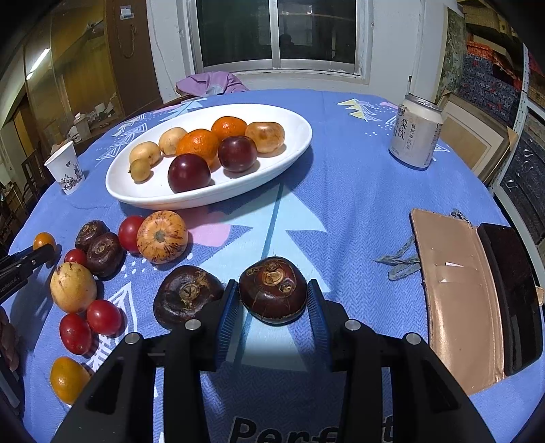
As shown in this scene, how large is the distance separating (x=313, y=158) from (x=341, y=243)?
12.5 cm

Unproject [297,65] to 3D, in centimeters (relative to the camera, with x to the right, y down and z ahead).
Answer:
(15.4, -107.2, 103.1)

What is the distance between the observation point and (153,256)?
13.1cm

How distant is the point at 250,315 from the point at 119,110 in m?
1.342

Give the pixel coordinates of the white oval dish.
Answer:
[292, 150]

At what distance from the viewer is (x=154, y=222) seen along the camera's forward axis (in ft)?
0.440

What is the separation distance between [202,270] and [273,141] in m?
0.150

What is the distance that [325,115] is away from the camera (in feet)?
1.109

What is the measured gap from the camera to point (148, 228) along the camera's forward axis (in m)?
0.132

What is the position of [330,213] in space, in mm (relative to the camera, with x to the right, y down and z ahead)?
(49, -16, 176)

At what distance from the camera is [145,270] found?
0.472 feet

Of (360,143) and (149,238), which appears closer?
(149,238)

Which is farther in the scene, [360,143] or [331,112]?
[331,112]

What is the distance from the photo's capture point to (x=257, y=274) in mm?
116

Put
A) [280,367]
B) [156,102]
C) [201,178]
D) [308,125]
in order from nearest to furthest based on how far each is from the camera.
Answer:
1. [280,367]
2. [201,178]
3. [308,125]
4. [156,102]

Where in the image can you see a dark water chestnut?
(272, 290)

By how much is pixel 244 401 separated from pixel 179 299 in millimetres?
70

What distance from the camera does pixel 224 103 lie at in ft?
1.335

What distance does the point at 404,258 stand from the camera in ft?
0.461
